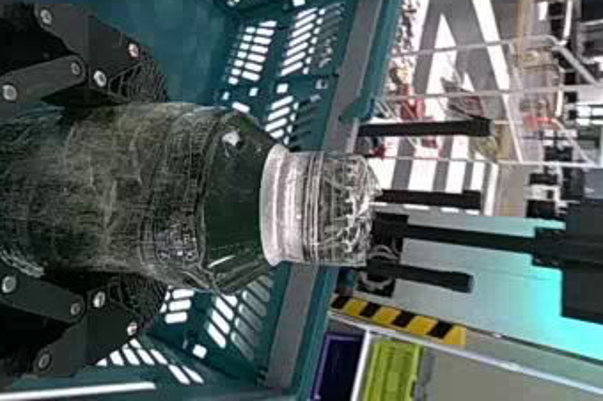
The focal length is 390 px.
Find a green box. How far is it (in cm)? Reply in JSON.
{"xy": [394, 369], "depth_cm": 160.3}
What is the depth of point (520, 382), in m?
1.590
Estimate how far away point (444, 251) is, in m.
1.964
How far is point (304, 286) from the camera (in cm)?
32.9
